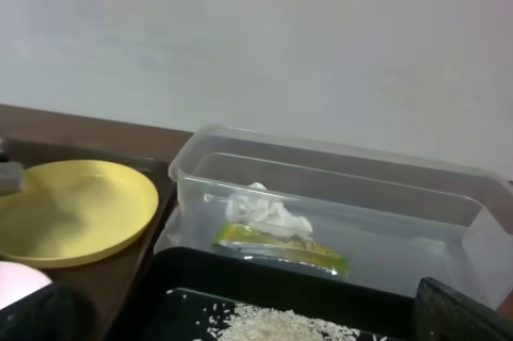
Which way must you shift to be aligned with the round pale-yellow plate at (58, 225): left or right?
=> left
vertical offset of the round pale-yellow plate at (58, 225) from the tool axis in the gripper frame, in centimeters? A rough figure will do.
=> down: 12
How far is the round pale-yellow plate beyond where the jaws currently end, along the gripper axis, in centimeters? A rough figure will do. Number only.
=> 24
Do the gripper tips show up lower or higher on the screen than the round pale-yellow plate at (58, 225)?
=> lower
